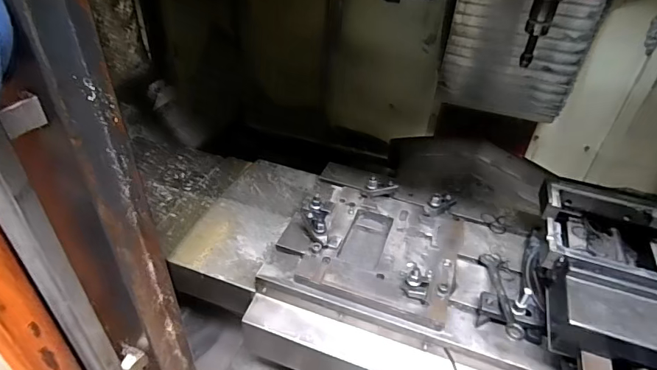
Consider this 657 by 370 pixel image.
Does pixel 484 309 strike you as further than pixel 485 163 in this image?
No

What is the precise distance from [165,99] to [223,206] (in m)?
0.66

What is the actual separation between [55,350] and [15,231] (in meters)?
0.33

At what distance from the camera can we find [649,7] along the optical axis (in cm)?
126.0

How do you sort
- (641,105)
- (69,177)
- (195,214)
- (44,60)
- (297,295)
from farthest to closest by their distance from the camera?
1. (641,105)
2. (195,214)
3. (297,295)
4. (69,177)
5. (44,60)

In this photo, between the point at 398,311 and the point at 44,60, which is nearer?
the point at 44,60

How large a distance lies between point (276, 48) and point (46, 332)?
1417 millimetres

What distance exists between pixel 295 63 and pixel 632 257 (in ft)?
4.44

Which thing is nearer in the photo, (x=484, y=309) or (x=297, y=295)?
(x=484, y=309)

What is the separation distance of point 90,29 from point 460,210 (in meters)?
0.98

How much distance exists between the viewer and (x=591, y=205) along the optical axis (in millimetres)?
926

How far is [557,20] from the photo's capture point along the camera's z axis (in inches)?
51.08

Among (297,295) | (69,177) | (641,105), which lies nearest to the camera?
(69,177)

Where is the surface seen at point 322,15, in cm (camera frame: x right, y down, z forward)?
(-2.4, -64.6, 162.6)

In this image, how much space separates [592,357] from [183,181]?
1083 millimetres

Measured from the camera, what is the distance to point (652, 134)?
4.593 ft

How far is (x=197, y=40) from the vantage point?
1.71 m

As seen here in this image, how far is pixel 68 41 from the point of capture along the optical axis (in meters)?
0.34

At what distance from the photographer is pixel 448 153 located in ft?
5.67

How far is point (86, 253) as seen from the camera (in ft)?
1.80

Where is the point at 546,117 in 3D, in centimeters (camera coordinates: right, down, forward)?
(73.8, -22.8, 144.2)

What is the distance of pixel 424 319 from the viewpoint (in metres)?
0.86

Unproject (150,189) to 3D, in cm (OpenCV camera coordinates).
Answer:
(-51.3, 1.2, 122.6)
